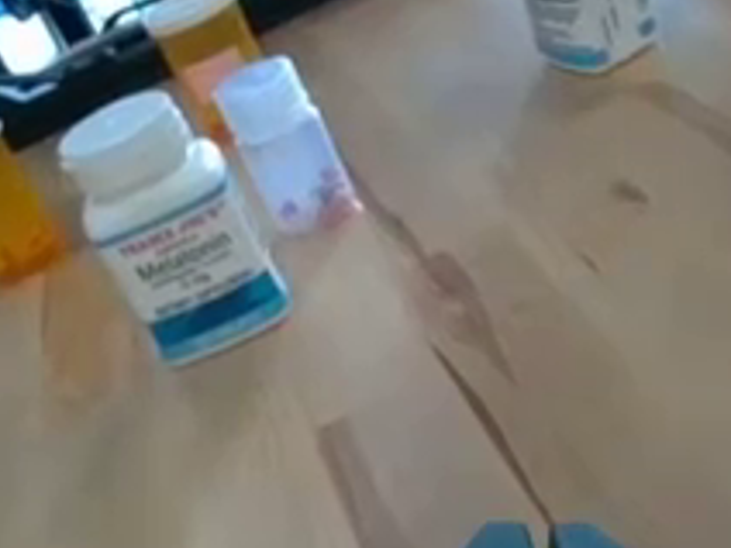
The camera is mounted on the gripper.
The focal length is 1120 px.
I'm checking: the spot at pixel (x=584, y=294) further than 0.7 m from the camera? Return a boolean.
false

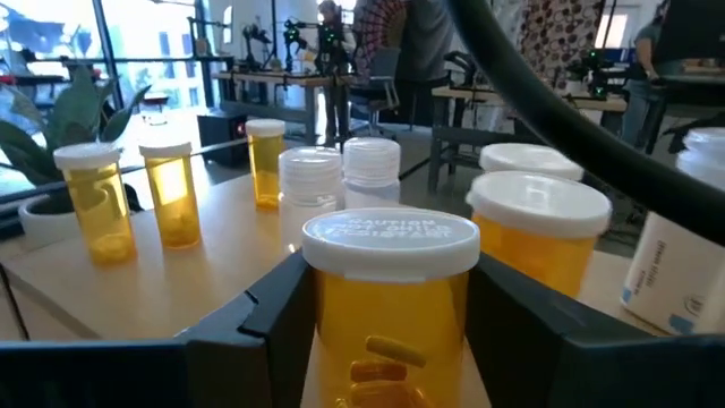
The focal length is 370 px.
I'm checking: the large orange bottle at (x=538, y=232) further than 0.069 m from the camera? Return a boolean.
true

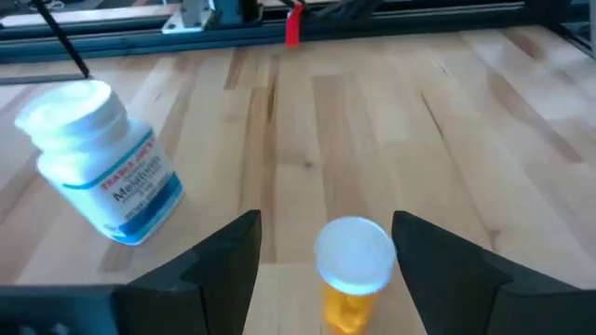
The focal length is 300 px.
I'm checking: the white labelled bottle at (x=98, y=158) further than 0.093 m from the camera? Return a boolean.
true

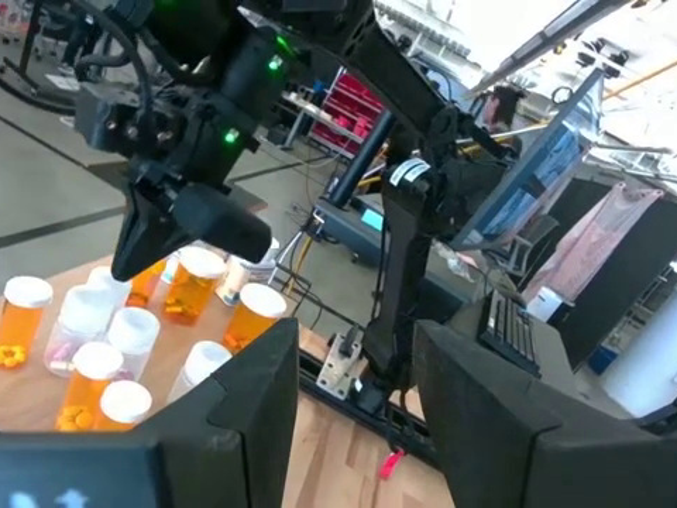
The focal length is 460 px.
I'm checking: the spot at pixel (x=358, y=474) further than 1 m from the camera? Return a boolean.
false

